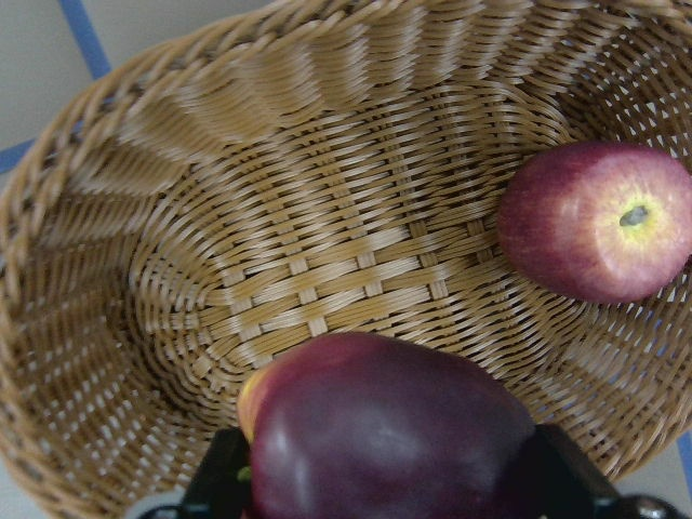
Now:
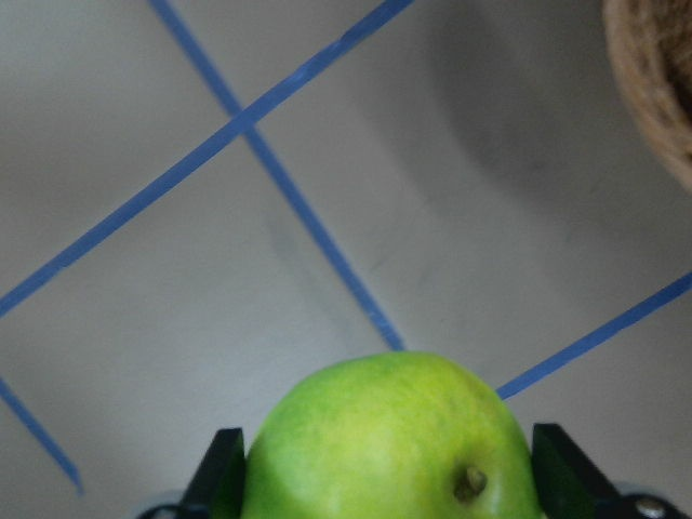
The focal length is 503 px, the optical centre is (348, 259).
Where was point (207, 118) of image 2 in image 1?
out of view
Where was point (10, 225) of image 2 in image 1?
out of view
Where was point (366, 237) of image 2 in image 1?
out of view
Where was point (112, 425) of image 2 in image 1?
out of view
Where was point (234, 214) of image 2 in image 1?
out of view
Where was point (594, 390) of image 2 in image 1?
out of view
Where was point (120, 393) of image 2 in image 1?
out of view
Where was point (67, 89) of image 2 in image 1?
out of view
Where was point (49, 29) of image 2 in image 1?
out of view
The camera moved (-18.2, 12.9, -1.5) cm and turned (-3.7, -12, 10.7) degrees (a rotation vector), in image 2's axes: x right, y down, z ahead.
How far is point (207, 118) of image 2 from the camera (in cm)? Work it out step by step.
In image 1: out of view, so can't triangulate
Estimated depth ≈ 30.1 cm
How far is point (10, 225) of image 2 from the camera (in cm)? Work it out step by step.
In image 1: out of view, so can't triangulate
Estimated depth ≈ 31.7 cm
